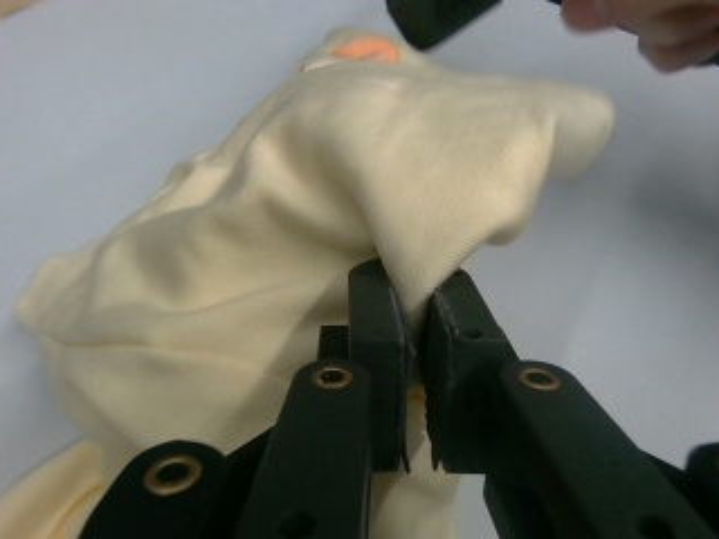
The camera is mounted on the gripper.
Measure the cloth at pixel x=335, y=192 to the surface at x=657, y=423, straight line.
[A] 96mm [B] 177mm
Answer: B
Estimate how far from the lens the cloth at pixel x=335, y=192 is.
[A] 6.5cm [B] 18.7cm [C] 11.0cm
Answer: C
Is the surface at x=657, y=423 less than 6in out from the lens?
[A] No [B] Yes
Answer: A
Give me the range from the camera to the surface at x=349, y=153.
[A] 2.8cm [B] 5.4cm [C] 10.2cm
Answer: C
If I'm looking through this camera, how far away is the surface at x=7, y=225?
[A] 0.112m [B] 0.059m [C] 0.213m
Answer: C
